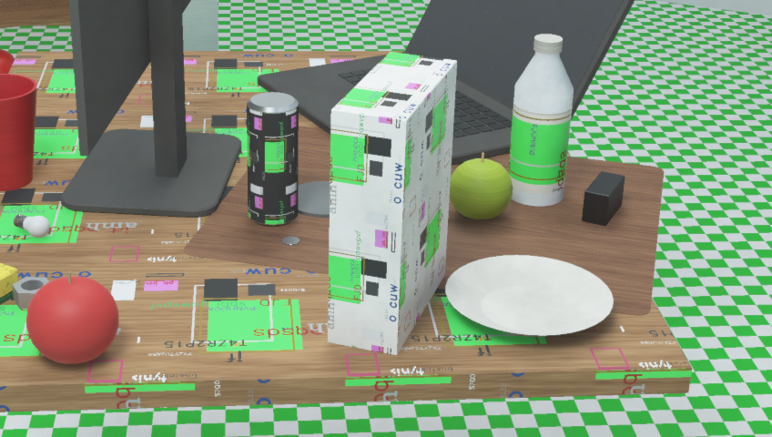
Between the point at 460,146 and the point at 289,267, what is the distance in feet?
1.160

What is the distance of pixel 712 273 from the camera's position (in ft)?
9.154

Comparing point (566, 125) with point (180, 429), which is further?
point (180, 429)

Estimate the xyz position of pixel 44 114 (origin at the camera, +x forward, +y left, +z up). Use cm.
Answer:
(169.8, 42.9, 13.1)

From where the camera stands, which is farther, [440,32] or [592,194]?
[440,32]

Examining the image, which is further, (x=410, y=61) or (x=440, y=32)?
(x=440, y=32)

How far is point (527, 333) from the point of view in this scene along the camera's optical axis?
120.0 centimetres

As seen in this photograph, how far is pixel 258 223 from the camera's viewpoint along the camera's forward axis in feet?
4.675

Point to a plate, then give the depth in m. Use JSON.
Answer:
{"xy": [529, 295], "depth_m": 1.298}

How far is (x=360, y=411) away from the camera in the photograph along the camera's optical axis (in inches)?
90.09

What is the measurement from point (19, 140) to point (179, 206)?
193 mm

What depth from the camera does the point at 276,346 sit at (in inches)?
47.47

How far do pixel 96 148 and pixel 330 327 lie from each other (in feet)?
1.643

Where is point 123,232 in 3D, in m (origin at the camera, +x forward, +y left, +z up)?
(1.402, 0.272, -0.015)

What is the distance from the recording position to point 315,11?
14.358 ft

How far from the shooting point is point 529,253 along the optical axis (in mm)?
1388

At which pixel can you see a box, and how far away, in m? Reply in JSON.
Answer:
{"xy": [389, 199], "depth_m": 1.135}

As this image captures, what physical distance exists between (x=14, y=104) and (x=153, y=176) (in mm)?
170

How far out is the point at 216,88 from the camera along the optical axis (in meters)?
1.802
